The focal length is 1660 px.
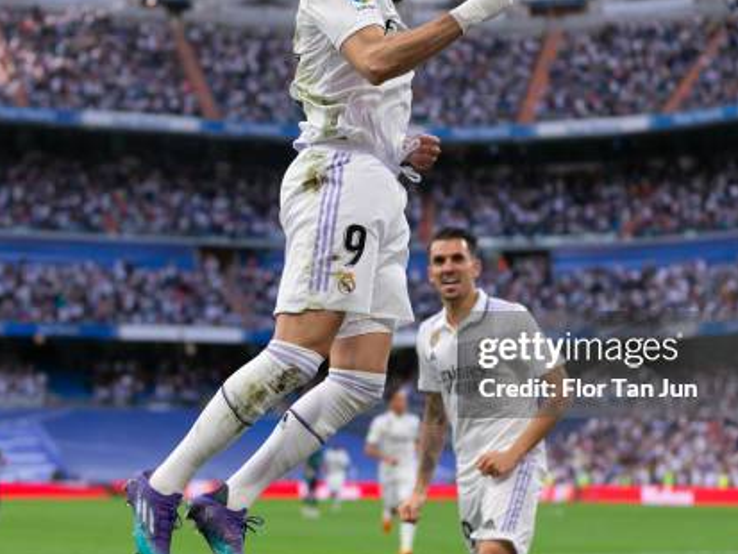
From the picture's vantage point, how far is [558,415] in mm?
10997

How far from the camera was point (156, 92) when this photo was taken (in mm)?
66624

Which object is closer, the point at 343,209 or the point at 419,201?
the point at 343,209

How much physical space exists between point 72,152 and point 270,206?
8444 mm

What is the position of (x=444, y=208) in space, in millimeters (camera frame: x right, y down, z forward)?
(3105, -2847, 68601)

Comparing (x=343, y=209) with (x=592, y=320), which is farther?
(x=592, y=320)

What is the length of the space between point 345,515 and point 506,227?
1081 inches

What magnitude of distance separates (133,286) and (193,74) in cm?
973

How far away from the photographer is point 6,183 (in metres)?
66.2

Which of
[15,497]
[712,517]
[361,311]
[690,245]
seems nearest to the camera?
[361,311]

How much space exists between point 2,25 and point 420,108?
17206 mm

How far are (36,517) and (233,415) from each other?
3210 cm

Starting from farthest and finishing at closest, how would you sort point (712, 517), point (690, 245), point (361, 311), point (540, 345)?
point (690, 245)
point (712, 517)
point (540, 345)
point (361, 311)

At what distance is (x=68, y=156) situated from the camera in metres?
68.0

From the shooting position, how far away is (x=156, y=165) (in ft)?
226

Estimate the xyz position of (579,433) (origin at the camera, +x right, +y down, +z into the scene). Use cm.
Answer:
(769, 570, 6064)

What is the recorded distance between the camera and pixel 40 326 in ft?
203

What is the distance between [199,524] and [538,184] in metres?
62.1

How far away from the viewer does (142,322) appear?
6340 cm

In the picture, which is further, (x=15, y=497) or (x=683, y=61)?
(x=683, y=61)

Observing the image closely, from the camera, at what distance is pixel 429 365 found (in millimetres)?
11580

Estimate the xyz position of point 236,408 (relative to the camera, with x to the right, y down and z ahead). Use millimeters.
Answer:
(-599, 595, 7522)

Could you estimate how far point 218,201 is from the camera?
2691 inches
